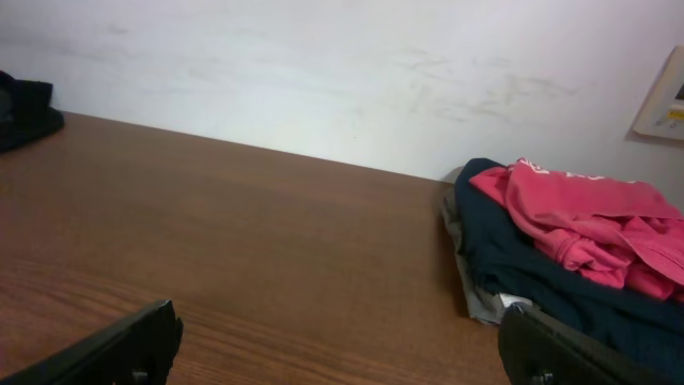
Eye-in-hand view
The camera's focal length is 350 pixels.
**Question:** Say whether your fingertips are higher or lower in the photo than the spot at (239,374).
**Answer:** Higher.

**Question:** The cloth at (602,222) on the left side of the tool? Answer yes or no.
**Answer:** No.

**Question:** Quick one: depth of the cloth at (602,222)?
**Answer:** 33.5cm.

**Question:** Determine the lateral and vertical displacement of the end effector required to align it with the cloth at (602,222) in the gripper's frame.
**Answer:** 25.6cm right and 9.6cm down.

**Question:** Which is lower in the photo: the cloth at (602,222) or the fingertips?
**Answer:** The fingertips.

